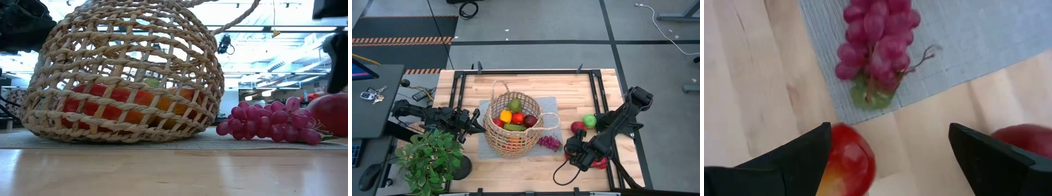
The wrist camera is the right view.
The axial distance from the jaws to the grapes near [878, 40] is 5 cm.
The lateral move that lines the hand up with the grapes near [878, 40] is 1 cm to the left.
In the eye-in-hand camera, the up/down gap between the gripper's aim and the grapes near [878, 40] is 5 cm up.
